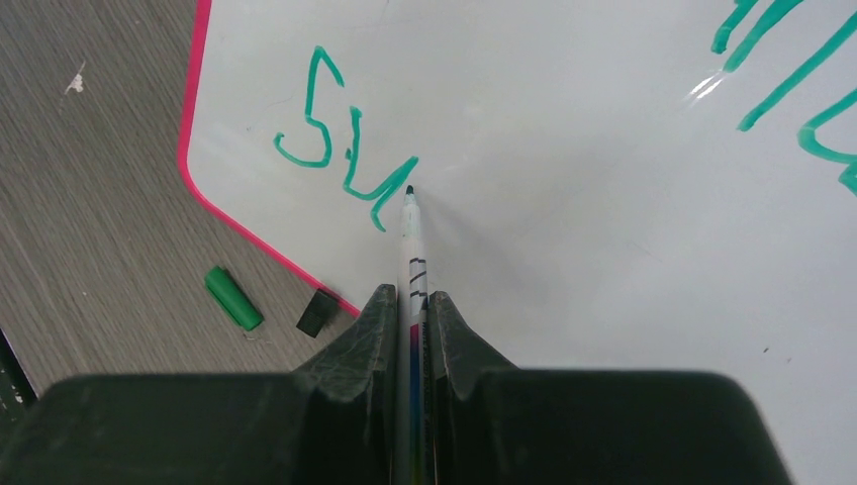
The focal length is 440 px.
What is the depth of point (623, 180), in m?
0.149
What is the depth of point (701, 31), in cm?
12.1
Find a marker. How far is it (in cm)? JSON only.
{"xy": [411, 465], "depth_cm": 9.3}
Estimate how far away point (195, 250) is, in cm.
26.4
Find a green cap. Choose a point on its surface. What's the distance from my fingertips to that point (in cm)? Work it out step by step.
Where the fingertips would meet: at (414, 301), depth: about 14.9 cm
Green cap: at (224, 290), depth: about 25.5 cm
Ahead = object depth - fingertip depth = 25.5 - 14.9 = 10.6 cm
Right of the fingertips: about -11.3 cm
Down from the fingertips: about 0.7 cm
Total distance = sqrt(ahead^2 + right^2 + down^2) = sqrt(10.6^2 + (-11.3)^2 + 0.7^2) = 15.5 cm
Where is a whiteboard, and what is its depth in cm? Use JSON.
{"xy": [641, 227], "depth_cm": 15.5}
